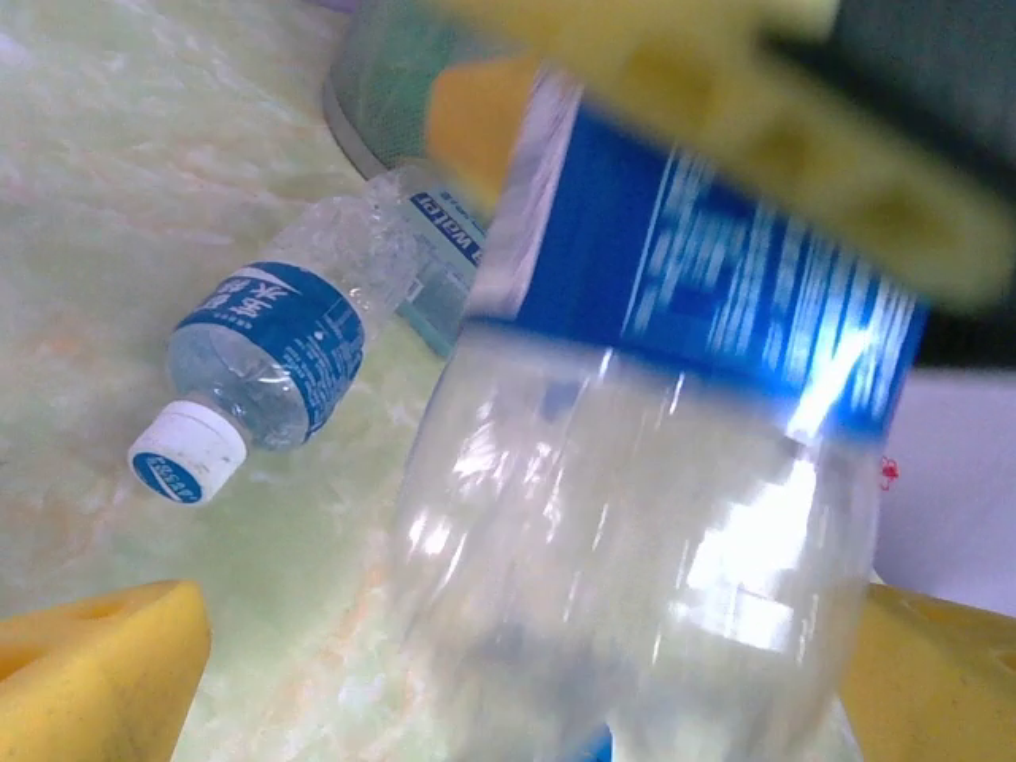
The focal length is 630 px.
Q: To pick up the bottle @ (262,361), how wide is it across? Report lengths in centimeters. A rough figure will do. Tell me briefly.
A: roughly 6 cm
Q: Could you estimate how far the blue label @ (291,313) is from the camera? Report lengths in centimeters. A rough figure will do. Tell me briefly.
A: It's about 23 cm away.
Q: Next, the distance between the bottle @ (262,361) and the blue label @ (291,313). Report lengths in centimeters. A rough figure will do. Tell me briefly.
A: ~2 cm
